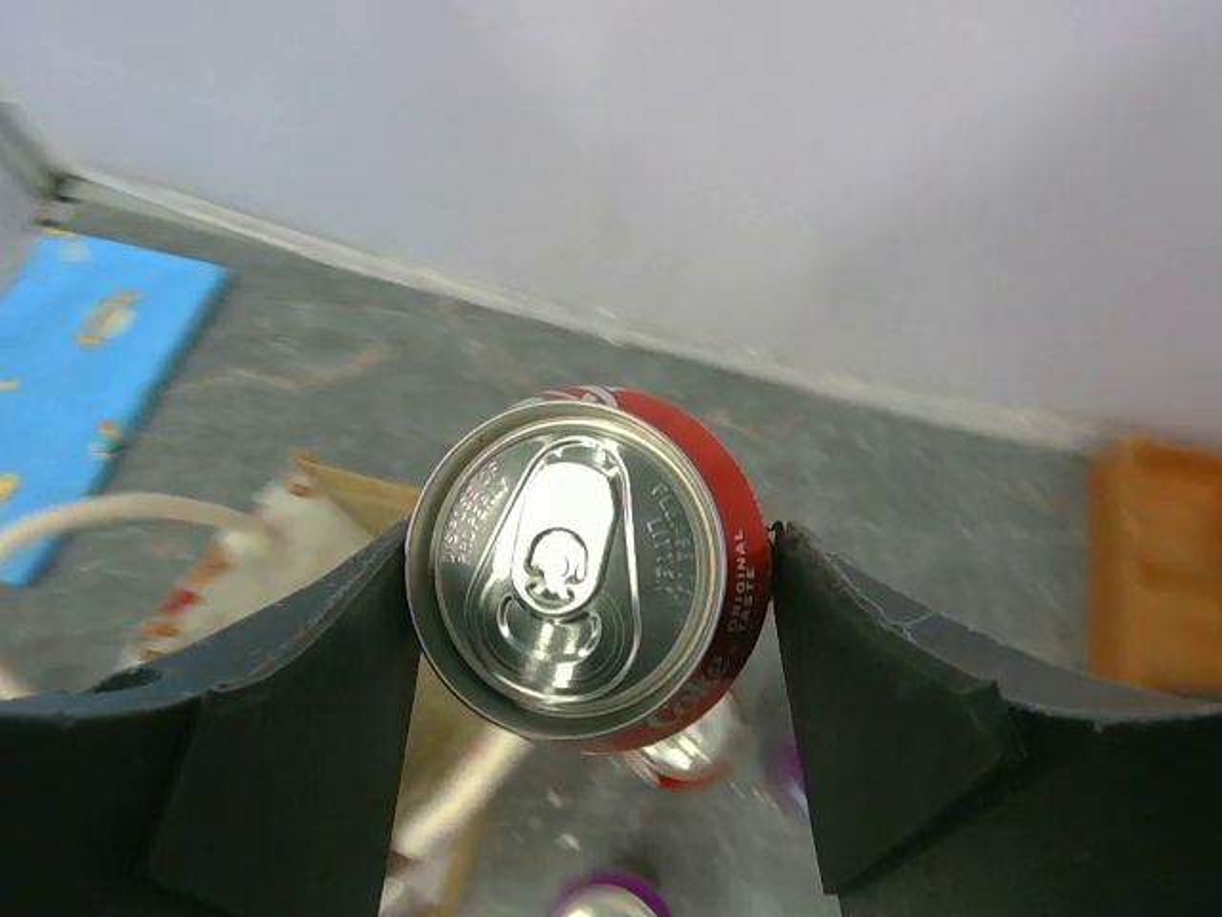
Tell me the width of the red aluminium drink can at (592,553) in the real world. (Unit: metres) No need to be exact.

0.06 m.

How far into the scene is the red aluminium drink can at (592,553), counting from the camera (metres)? No need to be exact.

0.11 m.

